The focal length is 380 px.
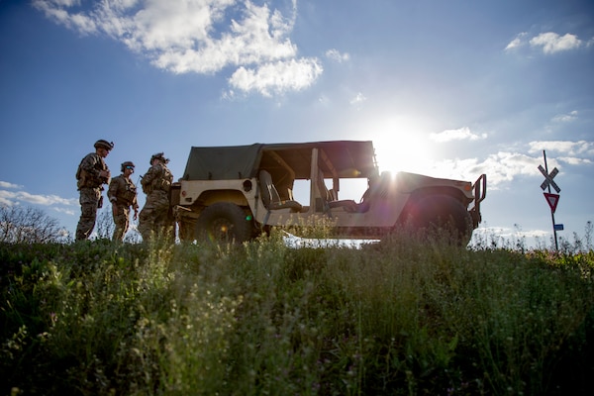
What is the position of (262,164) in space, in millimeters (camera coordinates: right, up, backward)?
(-758, 736, -8367)

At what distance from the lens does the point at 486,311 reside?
3098 millimetres

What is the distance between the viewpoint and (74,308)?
9.23ft

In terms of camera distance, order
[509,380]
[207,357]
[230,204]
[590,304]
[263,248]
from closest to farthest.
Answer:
1. [207,357]
2. [509,380]
3. [590,304]
4. [263,248]
5. [230,204]

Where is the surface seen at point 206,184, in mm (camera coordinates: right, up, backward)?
(-1836, 271, -7645)

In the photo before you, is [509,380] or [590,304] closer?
[509,380]

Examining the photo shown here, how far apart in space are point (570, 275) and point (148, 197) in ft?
26.0

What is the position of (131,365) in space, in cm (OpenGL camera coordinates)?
(-101, -102, -229)

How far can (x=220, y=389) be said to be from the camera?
209 centimetres

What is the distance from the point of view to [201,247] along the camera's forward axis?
18.1ft

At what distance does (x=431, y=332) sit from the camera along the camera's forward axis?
310cm

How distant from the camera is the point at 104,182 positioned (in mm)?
8148

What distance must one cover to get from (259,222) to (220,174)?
4.54 feet

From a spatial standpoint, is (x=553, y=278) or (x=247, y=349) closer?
(x=247, y=349)

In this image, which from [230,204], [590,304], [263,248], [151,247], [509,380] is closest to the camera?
[509,380]

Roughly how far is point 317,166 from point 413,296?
4.42 meters

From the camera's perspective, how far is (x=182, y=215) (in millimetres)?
7703

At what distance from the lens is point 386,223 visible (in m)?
6.47

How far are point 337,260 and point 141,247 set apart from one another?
2.92 metres

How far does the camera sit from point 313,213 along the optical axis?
6.86m

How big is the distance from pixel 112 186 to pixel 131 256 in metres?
4.85

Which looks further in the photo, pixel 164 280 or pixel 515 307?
pixel 164 280

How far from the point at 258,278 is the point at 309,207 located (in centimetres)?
387
